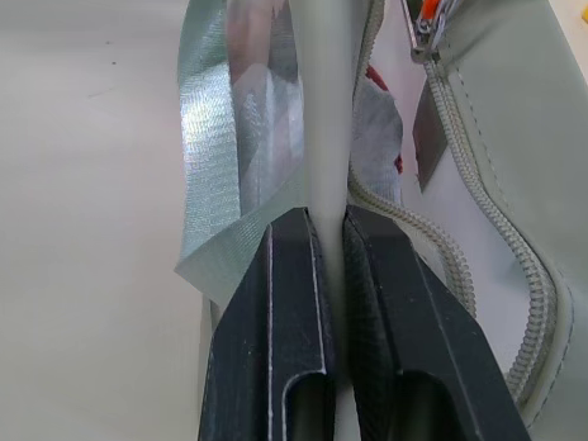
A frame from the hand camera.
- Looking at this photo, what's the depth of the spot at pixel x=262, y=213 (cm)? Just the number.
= 12.7
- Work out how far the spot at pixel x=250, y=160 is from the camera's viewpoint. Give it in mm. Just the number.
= 150
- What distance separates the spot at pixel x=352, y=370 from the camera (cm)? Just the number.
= 7.4
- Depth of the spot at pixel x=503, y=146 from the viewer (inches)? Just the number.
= 4.4
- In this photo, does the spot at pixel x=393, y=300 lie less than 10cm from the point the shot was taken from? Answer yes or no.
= yes
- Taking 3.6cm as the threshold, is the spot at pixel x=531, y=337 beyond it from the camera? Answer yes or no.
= yes
